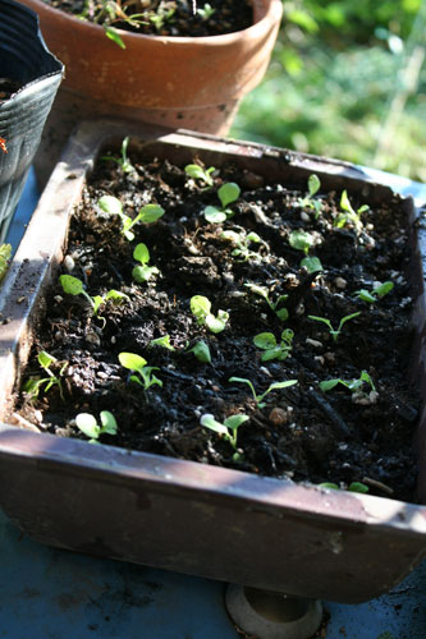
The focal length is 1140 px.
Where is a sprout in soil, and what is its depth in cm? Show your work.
Pixel: (268, 390)
Endpoints: (228, 380), (297, 382)
Apparent size = √((297 - 228)² + (382 - 380)²) = 69 px
Physical size ≈ 3.0 cm
Distance from the camera = focal length × physical size / apparent size = 1140 × 3.0 / 69 = 49.6 cm
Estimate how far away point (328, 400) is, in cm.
51.5
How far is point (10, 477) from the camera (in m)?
0.446
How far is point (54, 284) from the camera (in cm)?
54.3
